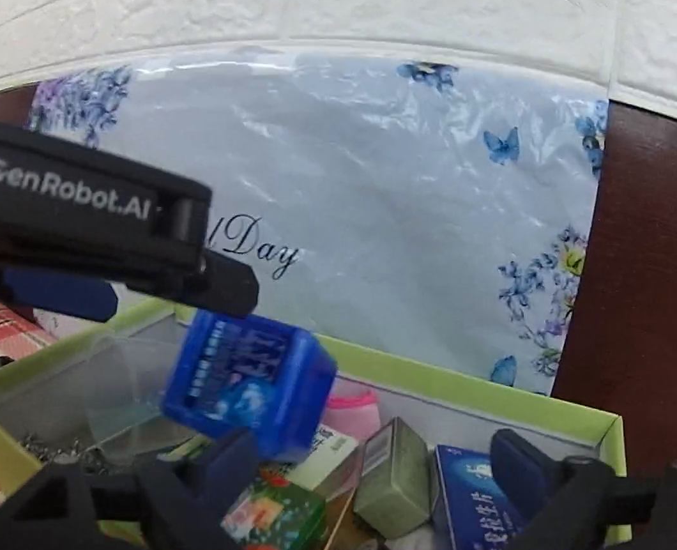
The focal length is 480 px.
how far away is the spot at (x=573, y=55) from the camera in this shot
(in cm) 21.3 centimetres
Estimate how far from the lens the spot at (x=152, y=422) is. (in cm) 24.7 centimetres
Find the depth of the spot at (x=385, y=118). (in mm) 242 millimetres
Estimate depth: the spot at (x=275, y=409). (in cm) 16.9 centimetres
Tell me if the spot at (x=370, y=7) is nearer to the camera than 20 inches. yes
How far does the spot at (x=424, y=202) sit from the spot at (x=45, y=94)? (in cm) 38.2 centimetres
